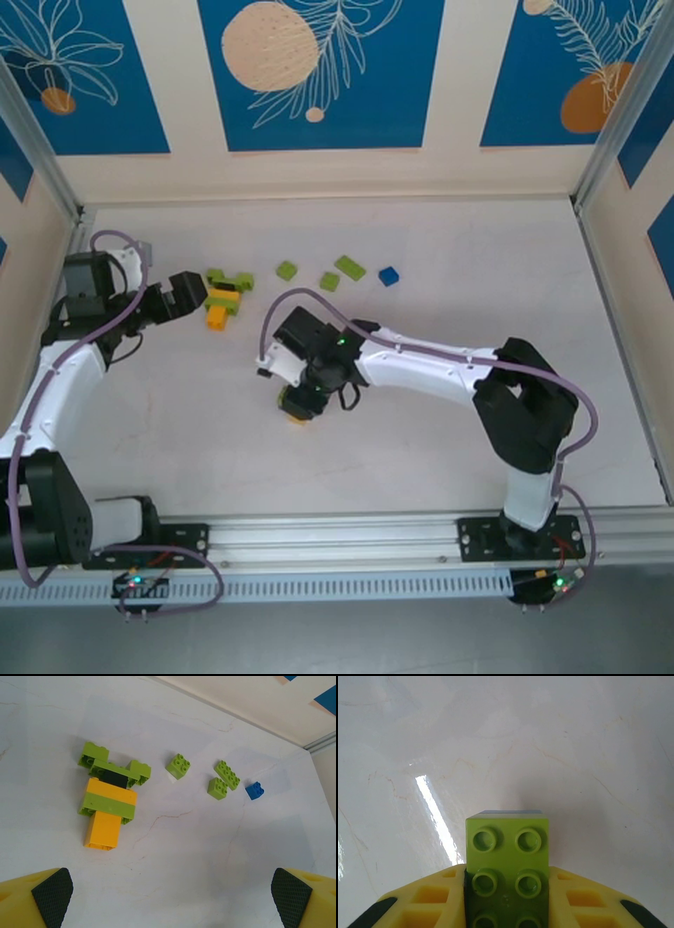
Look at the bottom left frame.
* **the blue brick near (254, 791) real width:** 3 cm
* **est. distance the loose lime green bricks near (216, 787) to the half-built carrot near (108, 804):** 22 cm
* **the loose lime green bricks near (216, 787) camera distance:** 39 cm
